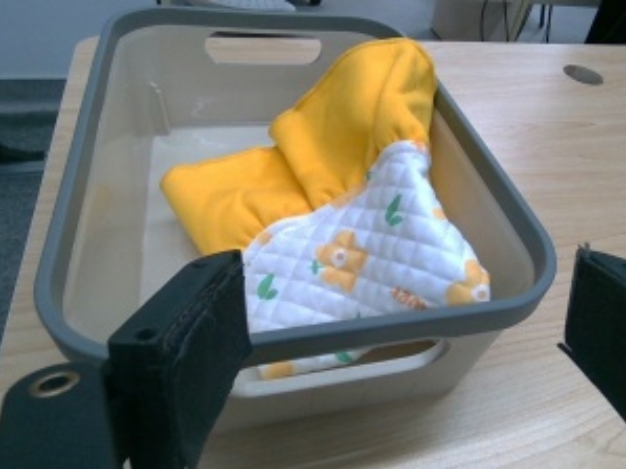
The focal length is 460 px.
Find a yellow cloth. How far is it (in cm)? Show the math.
Position in the image: (365, 109)
Opposite edges: (183, 221), (432, 70)
Size in the image = √((432 - 183)² + (221 - 70)²) = 291 px
Actual size ≈ 16.5 cm
Distance = focal length × actual size / size in the image = 460 × 16.5 / 291 = 26.1 cm
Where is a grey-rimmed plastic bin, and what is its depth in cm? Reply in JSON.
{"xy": [183, 105], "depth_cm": 33.9}
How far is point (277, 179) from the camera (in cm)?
26.9
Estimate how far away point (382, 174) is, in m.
0.226
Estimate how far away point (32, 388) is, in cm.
6.1
